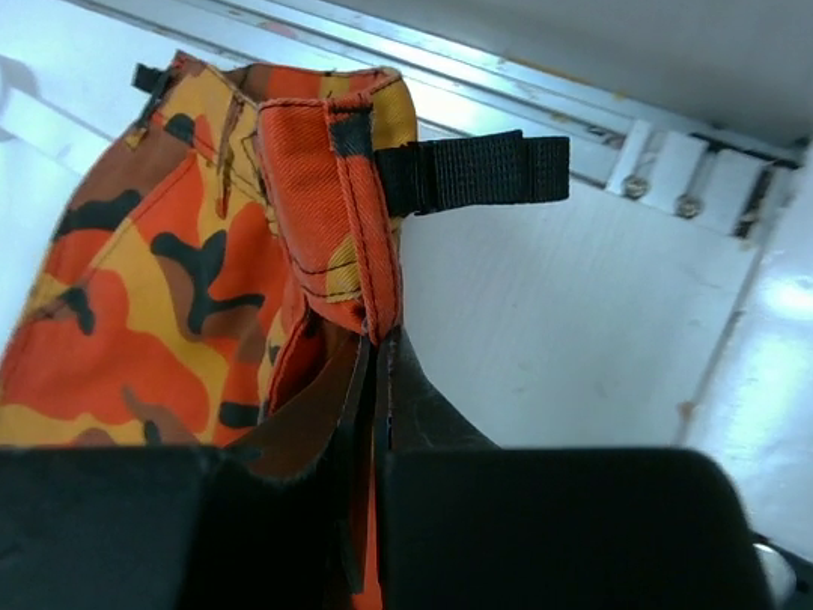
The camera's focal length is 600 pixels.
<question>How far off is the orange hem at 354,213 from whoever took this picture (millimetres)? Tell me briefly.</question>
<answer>Measured from the camera, the orange hem at 354,213 is 129 millimetres away.</answer>
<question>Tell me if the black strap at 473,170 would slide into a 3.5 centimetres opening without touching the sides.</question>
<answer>Yes.</answer>
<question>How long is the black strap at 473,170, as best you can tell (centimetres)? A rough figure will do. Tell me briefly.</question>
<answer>The physical length of the black strap at 473,170 comes to roughly 4 centimetres.</answer>
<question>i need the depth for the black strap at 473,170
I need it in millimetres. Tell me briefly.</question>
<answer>The black strap at 473,170 has a depth from the camera of 136 millimetres.</answer>
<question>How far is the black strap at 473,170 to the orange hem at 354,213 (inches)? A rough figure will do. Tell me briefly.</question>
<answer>Between the black strap at 473,170 and the orange hem at 354,213, the distance is 1 inch.</answer>
